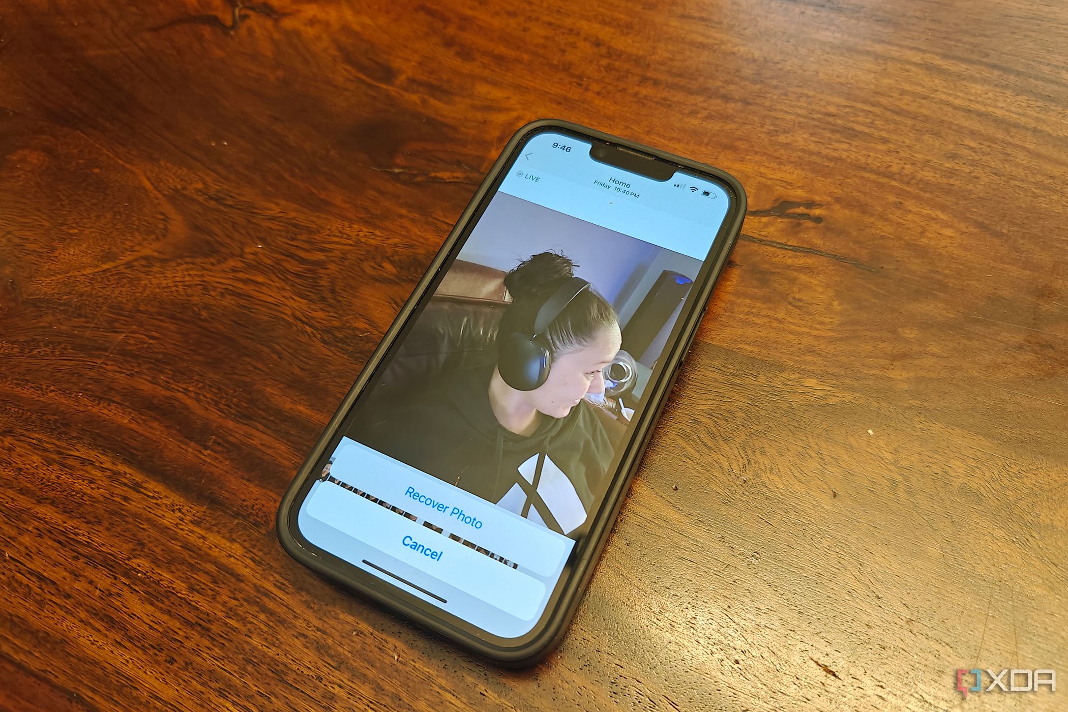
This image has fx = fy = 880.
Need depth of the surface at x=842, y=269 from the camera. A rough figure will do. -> 26 cm
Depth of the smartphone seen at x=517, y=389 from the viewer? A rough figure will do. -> 24 cm
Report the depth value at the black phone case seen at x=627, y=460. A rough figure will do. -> 23 cm
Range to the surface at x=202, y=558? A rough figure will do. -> 24 cm
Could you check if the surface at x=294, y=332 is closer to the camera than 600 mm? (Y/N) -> Y
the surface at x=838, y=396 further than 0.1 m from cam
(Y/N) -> Y
